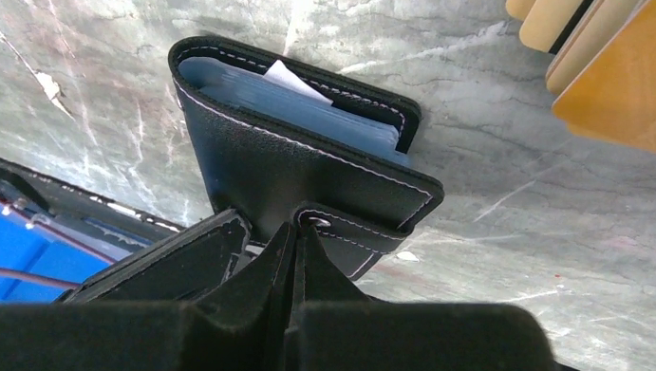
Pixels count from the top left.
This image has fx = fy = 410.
Which is the closer of the two, the point at 353,63 or the point at 247,230? Answer in a sentence.
=> That would be the point at 353,63.
Along the viewing direction, how far away is the point at 309,78, in millimetres? Tell me briefly.
=> 108mm.
Measure how far the point at 615,49 and the point at 309,78 are from each other. Report lengths in millimetres. Answer in a sentence.
=> I get 66mm.
So is the point at 595,196 further from the camera than 300mm, would you say? Reply YES or NO.
=> NO
Which is nearer to us in this shot, the point at 414,26 or the point at 615,49? Answer in a sentence.
=> The point at 615,49 is in front.
how far away is the point at 20,231 from the camera in this shot
Report lengths in millimetres. Tell me briefly.
=> Roughly 557mm.
How far is the point at 414,26 away from the point at 247,230, in millimetres? Tell me briefly.
=> Best guess: 121mm.
